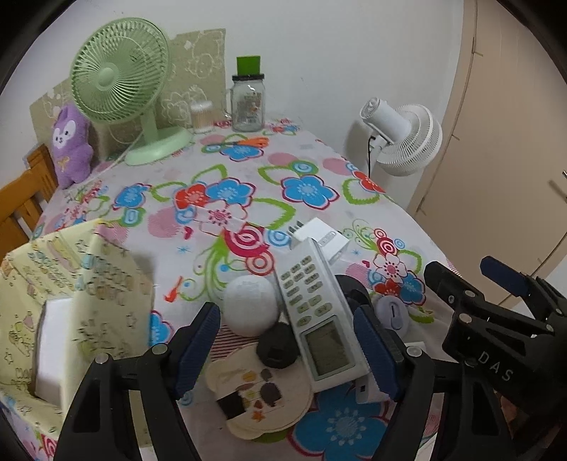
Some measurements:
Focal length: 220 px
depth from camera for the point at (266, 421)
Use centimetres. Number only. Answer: 11.9
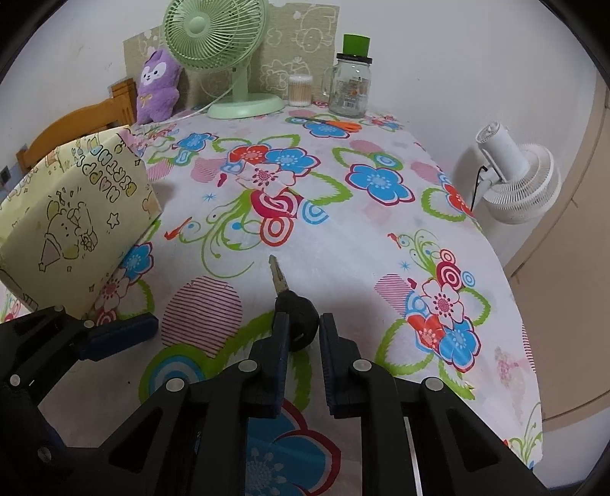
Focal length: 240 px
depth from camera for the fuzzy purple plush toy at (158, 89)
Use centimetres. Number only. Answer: 36.7
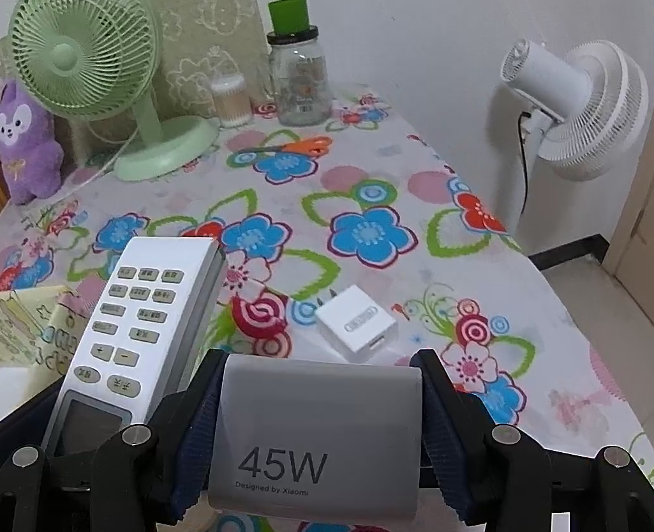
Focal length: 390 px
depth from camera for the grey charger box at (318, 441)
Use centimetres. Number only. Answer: 9.6
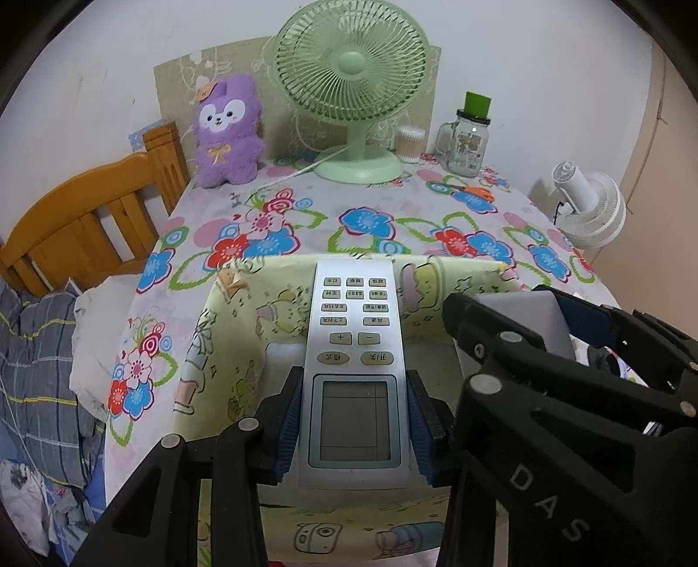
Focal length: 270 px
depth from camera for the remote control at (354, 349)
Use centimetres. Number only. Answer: 11.7
